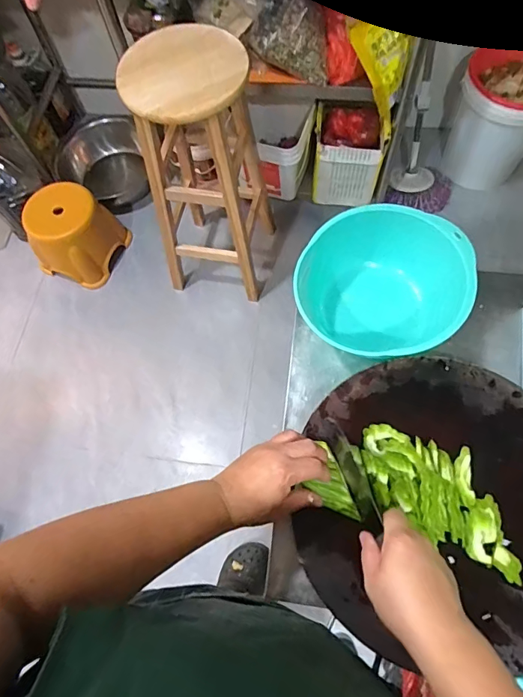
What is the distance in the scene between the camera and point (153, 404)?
1.35m

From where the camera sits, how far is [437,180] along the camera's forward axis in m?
1.54

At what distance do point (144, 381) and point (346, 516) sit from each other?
1.00m

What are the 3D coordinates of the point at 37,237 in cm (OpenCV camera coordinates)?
(-71.5, -35.4, 141.2)

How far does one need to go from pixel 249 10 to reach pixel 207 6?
0.374 feet

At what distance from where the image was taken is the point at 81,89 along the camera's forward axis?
65.85 inches

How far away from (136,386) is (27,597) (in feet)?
3.67

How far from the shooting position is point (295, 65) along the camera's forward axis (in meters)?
1.09

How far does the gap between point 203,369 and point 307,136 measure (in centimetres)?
75.4

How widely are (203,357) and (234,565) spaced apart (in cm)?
59.9

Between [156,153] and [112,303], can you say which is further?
[112,303]

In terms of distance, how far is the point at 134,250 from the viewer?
5.094ft

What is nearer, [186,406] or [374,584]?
[374,584]

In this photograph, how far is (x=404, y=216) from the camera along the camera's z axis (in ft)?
1.90

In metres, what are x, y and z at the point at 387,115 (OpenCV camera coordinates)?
(0.326, -0.607, 1.147)

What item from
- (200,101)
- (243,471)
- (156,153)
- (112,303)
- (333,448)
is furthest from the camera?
(112,303)

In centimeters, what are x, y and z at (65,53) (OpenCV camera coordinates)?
(-69.6, -104.7, 156.7)

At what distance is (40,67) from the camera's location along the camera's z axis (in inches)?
60.16

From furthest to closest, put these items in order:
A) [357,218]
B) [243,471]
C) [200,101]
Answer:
[200,101] > [357,218] > [243,471]

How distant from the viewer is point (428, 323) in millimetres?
623

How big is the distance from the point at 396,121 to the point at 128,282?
3.164ft

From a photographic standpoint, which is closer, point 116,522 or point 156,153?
point 116,522

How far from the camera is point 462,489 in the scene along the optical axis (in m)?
0.50
